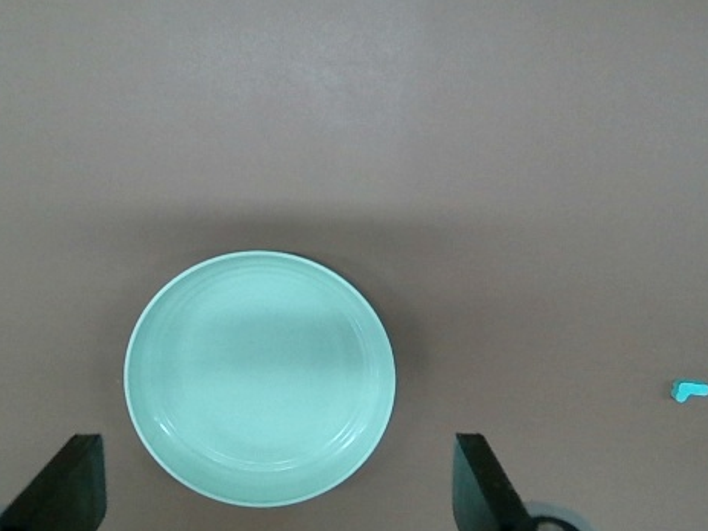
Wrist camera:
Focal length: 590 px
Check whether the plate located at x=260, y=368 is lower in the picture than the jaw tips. No.
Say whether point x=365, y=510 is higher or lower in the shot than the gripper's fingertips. Lower.
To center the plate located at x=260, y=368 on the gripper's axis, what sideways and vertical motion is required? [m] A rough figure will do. Left by 0.03 meters; down by 0.07 meters.
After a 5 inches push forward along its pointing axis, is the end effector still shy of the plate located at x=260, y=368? Yes.
